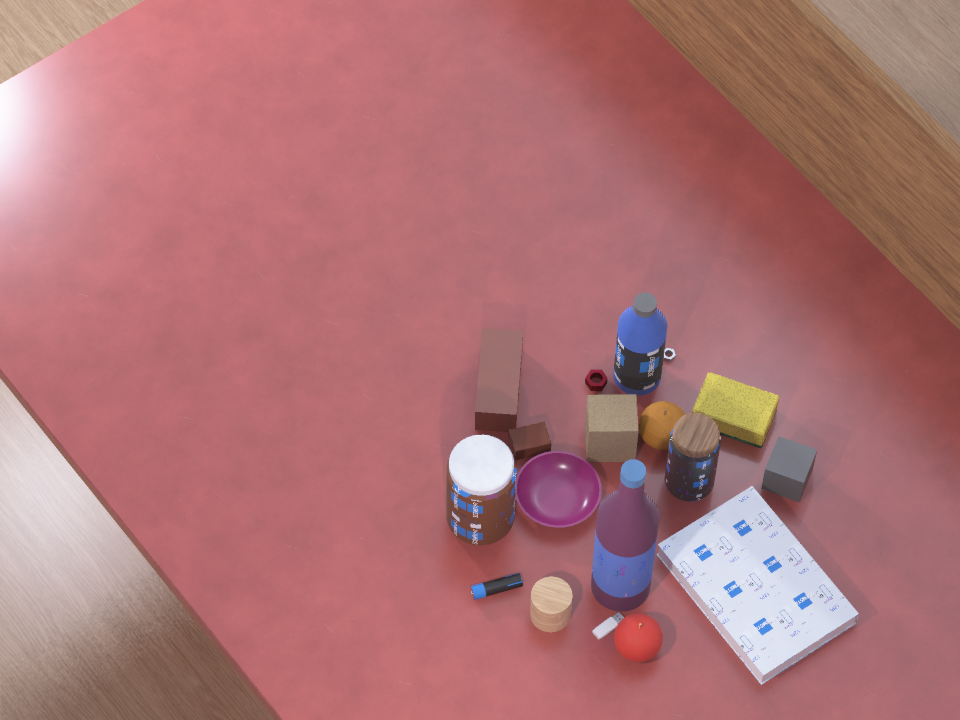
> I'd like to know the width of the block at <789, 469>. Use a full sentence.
For the block at <789, 469>, the width is 0.05 metres.
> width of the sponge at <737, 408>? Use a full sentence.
A grasp on the sponge at <737, 408> requires a jaw opening of about 0.07 metres.
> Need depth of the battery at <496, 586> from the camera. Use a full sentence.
From the viewpoint of this photo, the battery at <496, 586> is 3.70 metres away.
